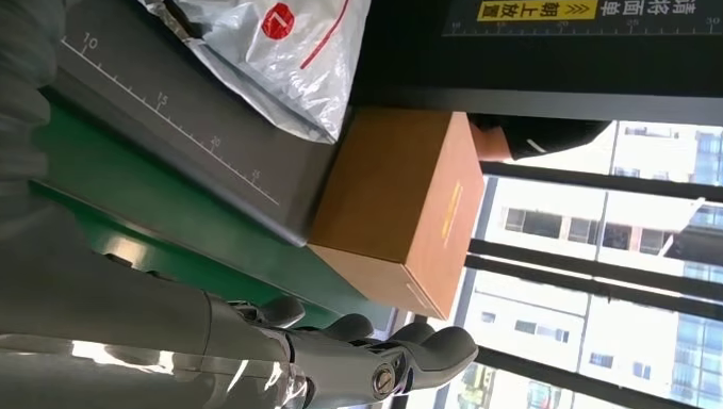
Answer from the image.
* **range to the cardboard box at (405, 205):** 18 in.
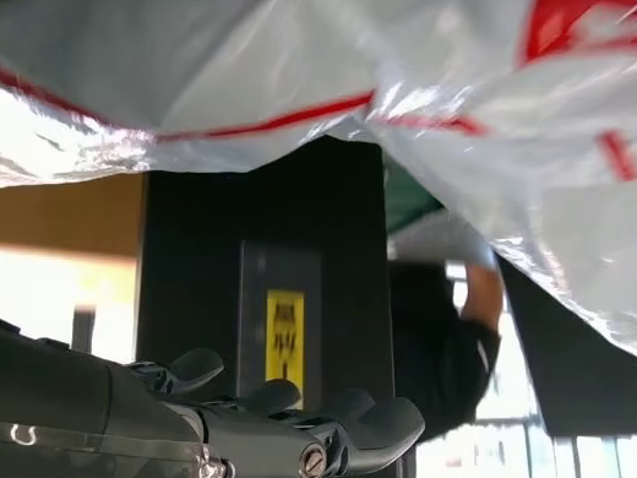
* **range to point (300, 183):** 13 in.
